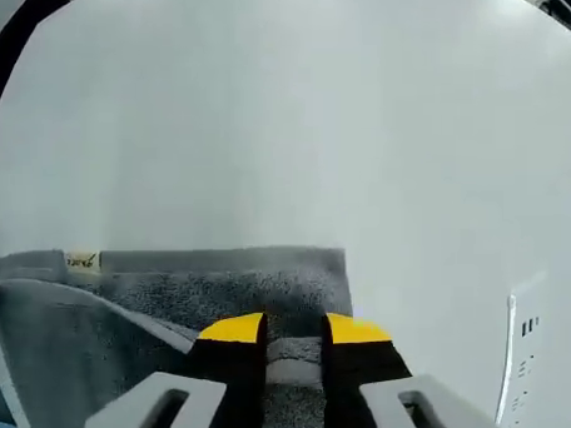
As the crow flies, the grey towel at (212,295) to the surface at (279,343) is 2 inches.
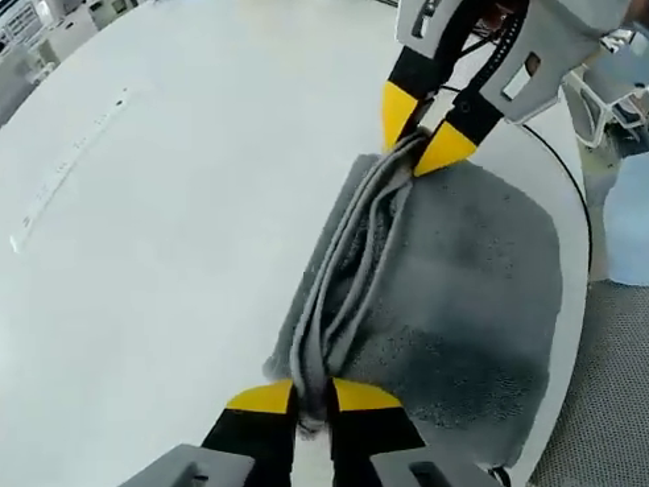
As the crow flies, the surface at (165,99) to the white table at (139,223) is 7 inches.
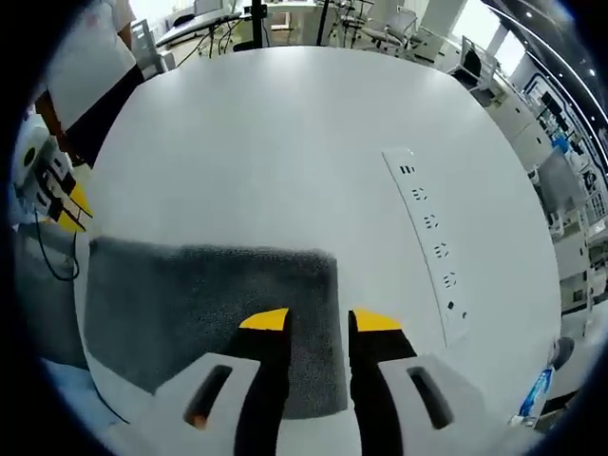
As the crow flies, the surface at (304,350) to the towel at (209,304) is 4 inches.
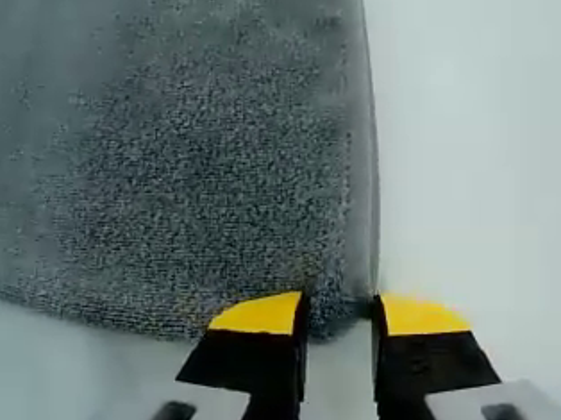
As the crow flies, the surface at (558,322) to the towel at (149,33) is 8 inches.
